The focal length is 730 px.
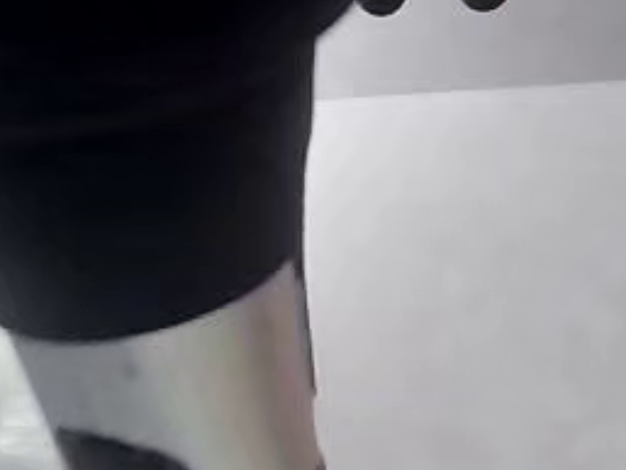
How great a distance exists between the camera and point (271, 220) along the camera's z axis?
65 mm

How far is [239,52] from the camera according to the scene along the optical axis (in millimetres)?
55

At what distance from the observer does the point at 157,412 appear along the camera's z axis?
0.219ft

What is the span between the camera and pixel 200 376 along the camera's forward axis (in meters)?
0.066

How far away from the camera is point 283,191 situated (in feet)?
0.215

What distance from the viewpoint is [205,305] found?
0.063 meters

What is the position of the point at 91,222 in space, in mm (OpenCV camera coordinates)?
(-17, -1, 58)

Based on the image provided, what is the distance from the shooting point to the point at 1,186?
0.057 meters

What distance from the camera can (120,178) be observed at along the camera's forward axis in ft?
0.183

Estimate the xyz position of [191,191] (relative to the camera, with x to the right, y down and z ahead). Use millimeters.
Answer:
(-9, -3, 58)

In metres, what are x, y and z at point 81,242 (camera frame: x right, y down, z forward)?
(-0.018, 0.000, 0.059)

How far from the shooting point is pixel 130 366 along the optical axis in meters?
0.064
